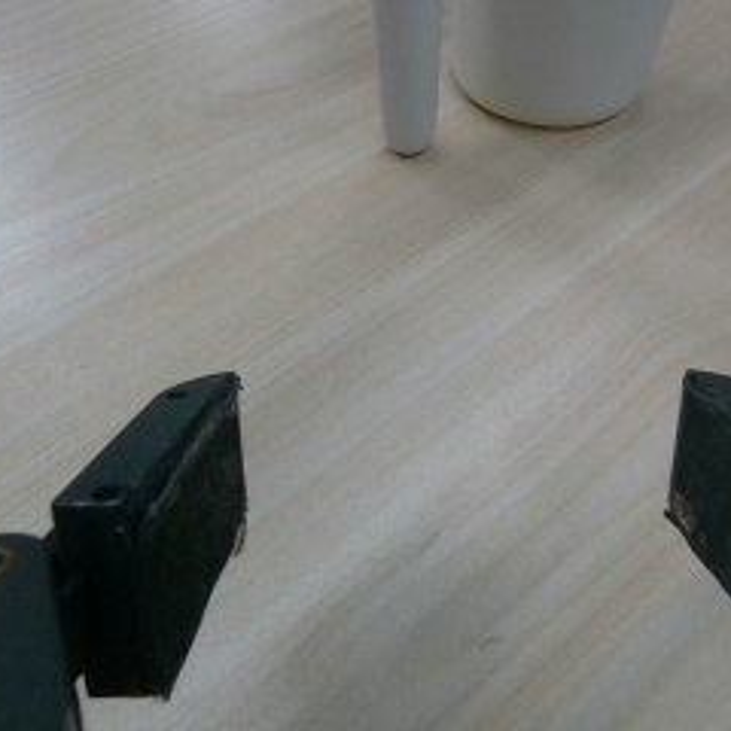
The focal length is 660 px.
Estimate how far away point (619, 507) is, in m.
0.15
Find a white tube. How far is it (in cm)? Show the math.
Location: (415, 68)
Opposite edges: (382, 77), (437, 77)
Apparent size = 437 − 382 = 55 px
True size ≈ 1.6 cm
Distance from the camera = focal length × true size ÷ apparent size = 660 × 1.6 ÷ 55 = 19.2 cm
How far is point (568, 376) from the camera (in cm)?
16.8
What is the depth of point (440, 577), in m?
0.14
